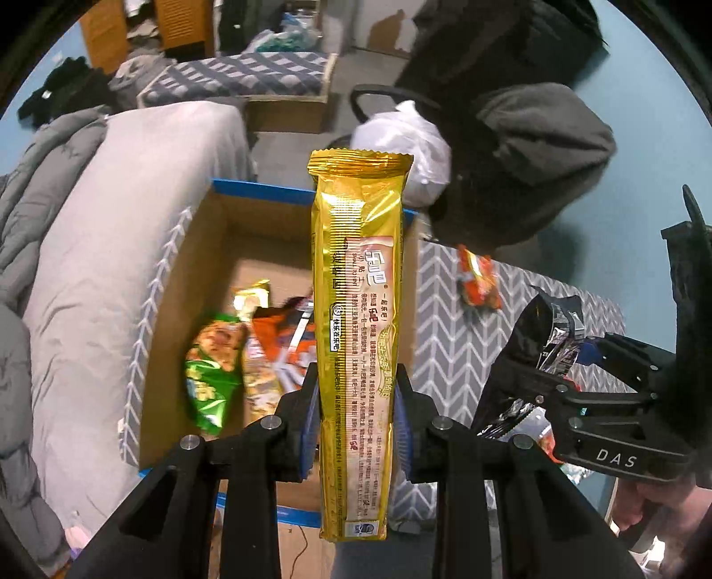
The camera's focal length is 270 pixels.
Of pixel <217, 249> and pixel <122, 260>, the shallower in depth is pixel <217, 249>.
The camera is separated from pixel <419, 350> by 12.9 inches.
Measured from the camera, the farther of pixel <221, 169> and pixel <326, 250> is pixel <221, 169>.
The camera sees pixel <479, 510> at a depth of 1.7 inches.
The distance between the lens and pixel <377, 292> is 3.7 inches.
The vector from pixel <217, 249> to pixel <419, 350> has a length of 10.8 inches.
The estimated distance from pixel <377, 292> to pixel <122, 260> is 30.1 inches.
